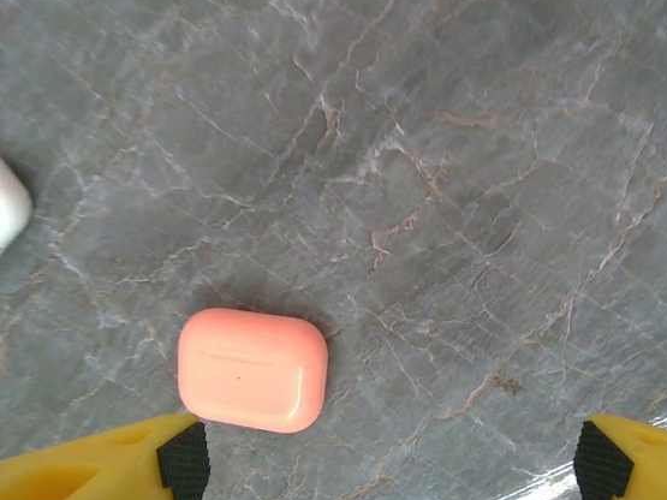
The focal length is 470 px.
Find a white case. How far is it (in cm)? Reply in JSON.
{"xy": [10, 204], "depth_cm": 19.6}
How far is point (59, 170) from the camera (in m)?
0.207
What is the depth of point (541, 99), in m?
0.169
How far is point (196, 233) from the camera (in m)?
0.197
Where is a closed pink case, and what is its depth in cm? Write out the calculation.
Position in the image: (254, 369)
Edges: (177, 360), (326, 380)
Span in the image = √((326 − 177)² + (380 − 360)²) = 150 px
Real span ≈ 5.9 cm
Distance from the camera = focal length × real span / span in the image = 470 × 5.9 / 150 = 18.5 cm
